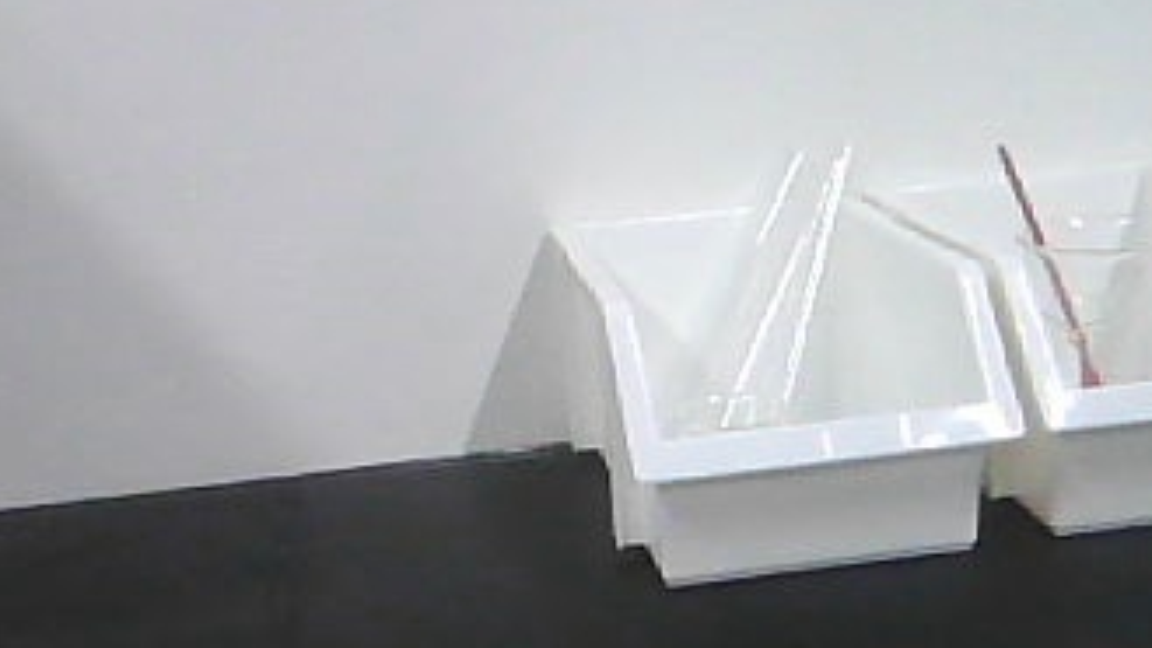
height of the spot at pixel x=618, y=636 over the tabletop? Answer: 0.000 meters
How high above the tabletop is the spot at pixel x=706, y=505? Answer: 0.035 meters
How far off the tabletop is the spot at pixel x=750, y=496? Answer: 0.037 meters
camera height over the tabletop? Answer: 0.271 meters
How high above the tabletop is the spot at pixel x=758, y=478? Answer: 0.046 meters
